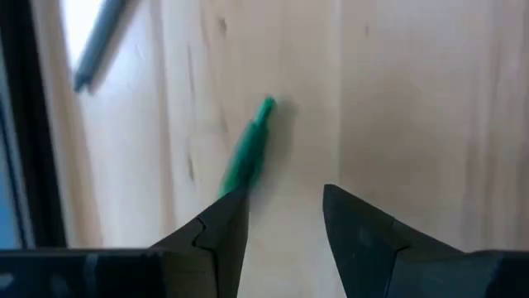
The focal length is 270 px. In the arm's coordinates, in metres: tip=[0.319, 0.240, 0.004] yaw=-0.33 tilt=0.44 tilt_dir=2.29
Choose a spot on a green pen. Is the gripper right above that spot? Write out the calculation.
Green pen: at (245, 165)
Going straight down, the gripper lands at: (300, 188)
Error right in the picture ≈ -0.026 m
Error up in the picture ≈ 0.010 m
Picture right, in the arm's axes = (cos(yaw), sin(yaw)) = (cos(-0.33), sin(-0.33)) = (0.946, -0.324)
Picture up, in the arm's axes = (-sin(yaw), cos(yaw)) = (0.324, 0.946)
Move = error right × picture right + error up × picture up = -0.026 × (0.946, -0.324) + 0.010 × (0.324, 0.946) = (-0.021, 0.018) m
Goal = tip + move = (0.319, 0.240) + (-0.021, 0.018) = (0.298, 0.258) m
Distance to move = √((-0.021)² + 0.018²) = 0.028 m
Lined up (within 0.02 m)? 0.028 ≥ 0.02, so no
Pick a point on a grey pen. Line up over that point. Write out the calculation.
Grey pen: at (83, 71)
Going straight down, the gripper lands at: (300, 188)
Error right in the picture ≈ -0.129 m
Error up in the picture ≈ 0.059 m
Picture right, in the arm's axes = (cos(yaw), sin(yaw)) = (cos(-0.33), sin(-0.33)) = (0.946, -0.324)
Picture up, in the arm's axes = (-sin(yaw), cos(yaw)) = (0.324, 0.946)
Move = error right × picture right + error up × picture up = -0.129 × (0.946, -0.324) + 0.059 × (0.324, 0.946) = (-0.103, 0.098) m
Goal = tip + move = (0.319, 0.240) + (-0.103, 0.098) = (0.216, 0.338) m
Distance to move = √((-0.103)² + 0.098²) = 0.142 m
Lined up before moving (within 0.02 m)? 0.142 ≥ 0.02, so no
